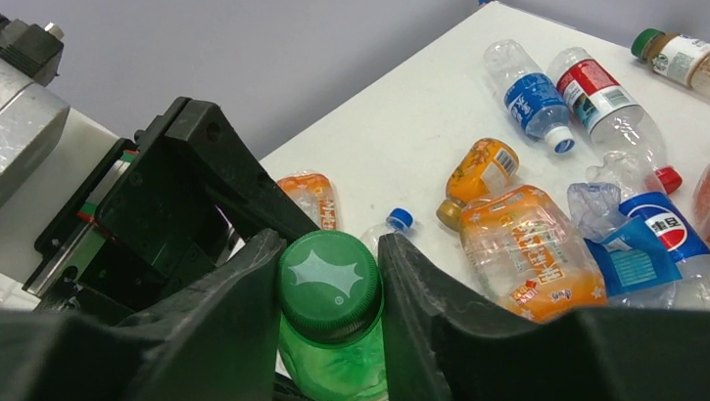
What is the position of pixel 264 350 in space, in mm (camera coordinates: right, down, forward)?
(-22, 36, 101)

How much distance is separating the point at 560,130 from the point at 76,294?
54.5 cm

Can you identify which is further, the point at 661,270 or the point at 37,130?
the point at 661,270

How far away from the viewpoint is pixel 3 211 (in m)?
0.123

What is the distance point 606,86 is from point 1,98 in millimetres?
598

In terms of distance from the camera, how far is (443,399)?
2.42 inches

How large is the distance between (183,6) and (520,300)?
0.555 m

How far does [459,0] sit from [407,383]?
0.881m

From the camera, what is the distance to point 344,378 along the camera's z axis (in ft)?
0.467

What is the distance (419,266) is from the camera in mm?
108

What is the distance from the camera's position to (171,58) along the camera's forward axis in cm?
59.7

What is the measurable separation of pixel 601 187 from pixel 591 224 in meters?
0.038

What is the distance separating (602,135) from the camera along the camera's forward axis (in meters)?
0.526

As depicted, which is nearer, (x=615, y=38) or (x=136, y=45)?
(x=136, y=45)

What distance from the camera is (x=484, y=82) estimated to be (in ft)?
2.263

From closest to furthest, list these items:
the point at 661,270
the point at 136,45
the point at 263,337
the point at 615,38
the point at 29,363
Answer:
the point at 29,363 → the point at 263,337 → the point at 661,270 → the point at 136,45 → the point at 615,38

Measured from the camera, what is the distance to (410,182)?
609mm

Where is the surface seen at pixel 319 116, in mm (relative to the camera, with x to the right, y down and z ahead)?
(-68, -160, 807)

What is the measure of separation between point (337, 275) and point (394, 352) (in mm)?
24

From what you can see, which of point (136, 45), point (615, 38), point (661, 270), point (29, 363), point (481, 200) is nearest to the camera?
point (29, 363)

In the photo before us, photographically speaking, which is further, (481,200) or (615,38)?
(615,38)

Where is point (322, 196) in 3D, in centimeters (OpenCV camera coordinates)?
(-4.6, -0.7, 60.5)

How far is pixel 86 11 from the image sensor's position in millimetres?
507
